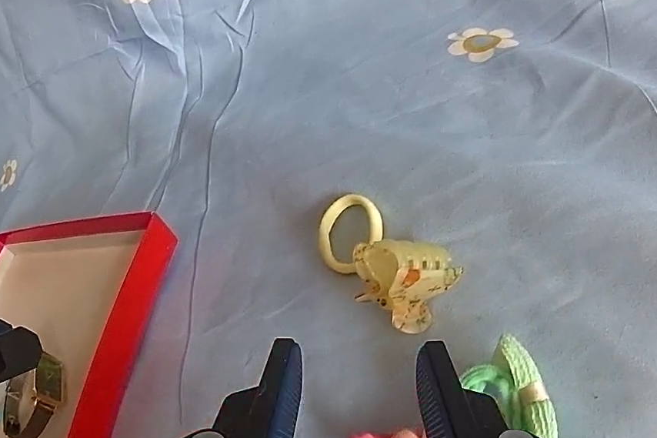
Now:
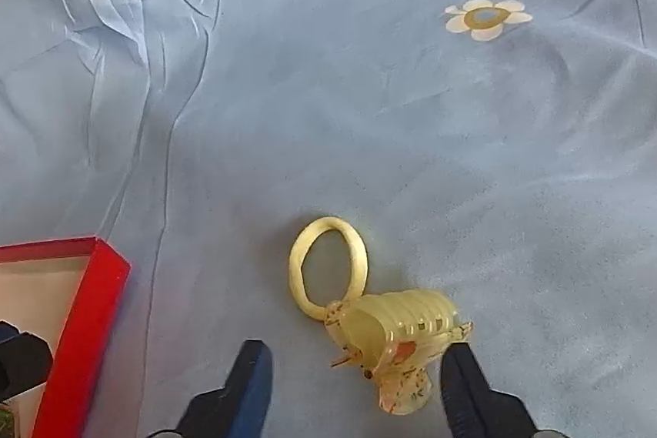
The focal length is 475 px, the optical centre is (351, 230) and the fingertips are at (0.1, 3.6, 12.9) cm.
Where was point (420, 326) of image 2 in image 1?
[423, 262]
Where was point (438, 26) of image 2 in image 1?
[442, 49]
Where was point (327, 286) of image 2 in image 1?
[350, 247]
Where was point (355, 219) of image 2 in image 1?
[373, 195]
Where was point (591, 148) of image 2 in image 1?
[559, 142]
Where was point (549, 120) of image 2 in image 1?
[527, 121]
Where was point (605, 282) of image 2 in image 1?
[564, 236]
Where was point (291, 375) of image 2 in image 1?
[319, 316]
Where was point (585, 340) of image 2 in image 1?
[549, 279]
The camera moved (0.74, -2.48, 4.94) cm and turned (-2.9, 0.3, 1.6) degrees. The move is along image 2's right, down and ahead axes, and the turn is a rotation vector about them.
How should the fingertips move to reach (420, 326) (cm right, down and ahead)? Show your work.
Same point in image 1: (423, 262)
Lens distortion: small
Without the rotation = (423, 262) rotated by (2.9, -0.3, -1.6) degrees = (421, 236)
Disparity in y = 236 - 326 = -90 px
Pixels from centre = 236 - 230 = 6 px
Depth = (focal length · move down - pixels from centre · move ahead) / disparity = (475 · (-2.48) - 6 · 4.94) / (-90) = (-1178 - 29.64) / (-90) = -1207.64 / (-90) = 13.4 cm
Right of the camera = (x - centre x) · depth / focal length = (420 - 351) · 13.4 / 475 = 1.9 cm
Down from the camera = (y - centre y) · depth / focal length = (326 - 230) · 13.4 / 475 = 2.7 cm
Offset = (right, down, depth) - fingertips = (1.9, 2.7, 13.4) - (0.1, 3.6, 12.9) = (1.8, -0.9, 0.5) cm
Between the fingers? maybe
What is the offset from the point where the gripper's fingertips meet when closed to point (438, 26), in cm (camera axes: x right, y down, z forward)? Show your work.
Same point in image 1: (442, 49)
Lens distortion: too large to triangulate
Depth ≈ 24.0 cm
Right of the camera ≈ 4.8 cm
Down from the camera ≈ -11.2 cm
Offset = (right, down, depth) - fingertips = (4.8, -11.2, 24.0) - (0.1, 3.6, 12.9) = (4.7, -14.8, 11.1) cm
Between the fingers? no
